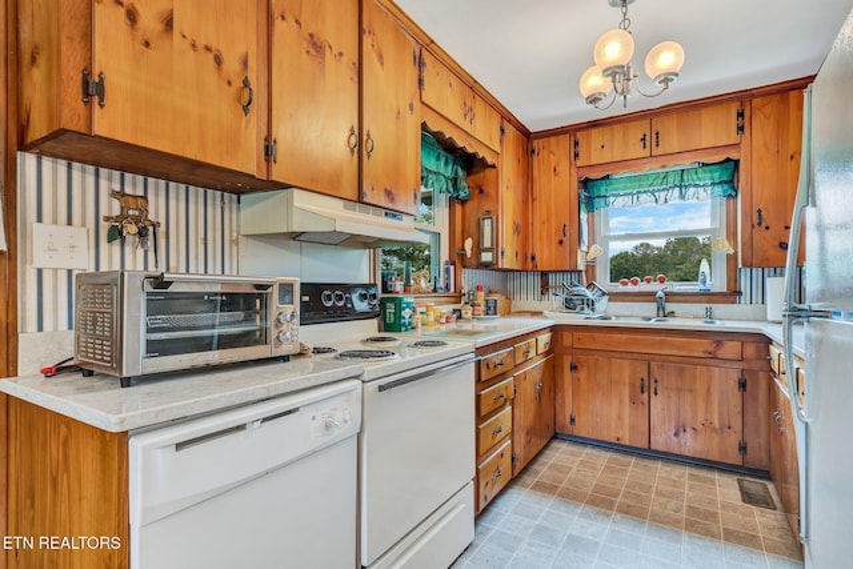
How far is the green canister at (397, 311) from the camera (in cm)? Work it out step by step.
Edge pixels: (397, 294), (397, 332)
Real size ~ 20.9 cm
Apparent size = 332 - 294 = 38 px
Focal length ~ 430 px
Distance = focal length * real size / apparent size = 430 * 20.9 / 38 = 236.5 cm
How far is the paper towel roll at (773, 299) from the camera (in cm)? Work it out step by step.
Edge pixels: (775, 276), (775, 322)
Real size ~ 29.7 cm
Apparent size = 322 - 276 = 46 px
Distance = focal length * real size / apparent size = 430 * 29.7 / 46 = 277.6 cm
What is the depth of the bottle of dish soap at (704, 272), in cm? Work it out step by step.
Edge pixels: (704, 257), (704, 290)
Real size ~ 24.7 cm
Apparent size = 290 - 257 = 33 px
Distance = focal length * real size / apparent size = 430 * 24.7 / 33 = 321.8 cm
